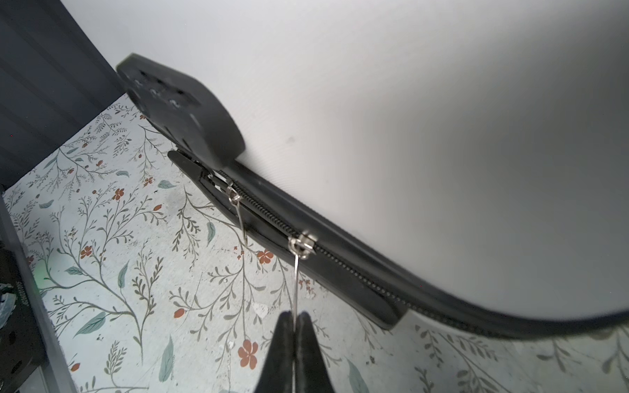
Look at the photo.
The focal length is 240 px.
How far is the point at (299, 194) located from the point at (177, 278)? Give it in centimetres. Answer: Best guess: 21.4 centimeters.
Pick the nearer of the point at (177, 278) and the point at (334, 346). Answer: The point at (334, 346) is closest.
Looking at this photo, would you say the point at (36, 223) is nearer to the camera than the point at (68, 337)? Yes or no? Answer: No.
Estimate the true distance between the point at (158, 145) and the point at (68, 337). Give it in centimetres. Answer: About 24.2 centimeters, straight-line.
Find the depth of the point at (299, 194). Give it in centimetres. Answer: Around 7.7 centimeters.
